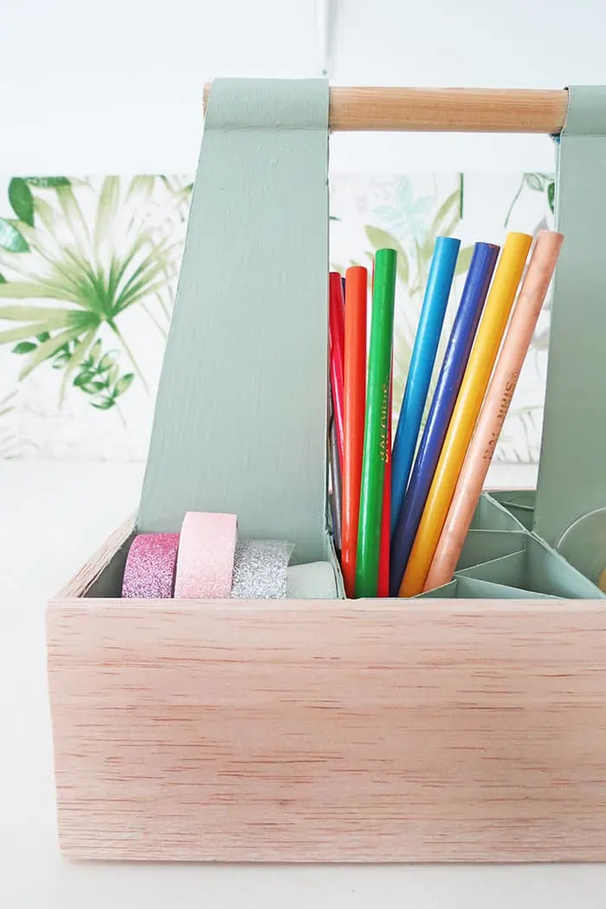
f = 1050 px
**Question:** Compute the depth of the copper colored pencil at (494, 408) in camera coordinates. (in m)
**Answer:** 0.327

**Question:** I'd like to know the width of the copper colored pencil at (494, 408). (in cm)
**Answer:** 0.7

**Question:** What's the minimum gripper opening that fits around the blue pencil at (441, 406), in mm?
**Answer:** 6

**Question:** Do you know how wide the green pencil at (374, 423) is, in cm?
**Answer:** 0.6

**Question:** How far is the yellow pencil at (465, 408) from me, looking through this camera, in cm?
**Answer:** 33.4

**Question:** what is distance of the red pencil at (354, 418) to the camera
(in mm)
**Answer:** 340

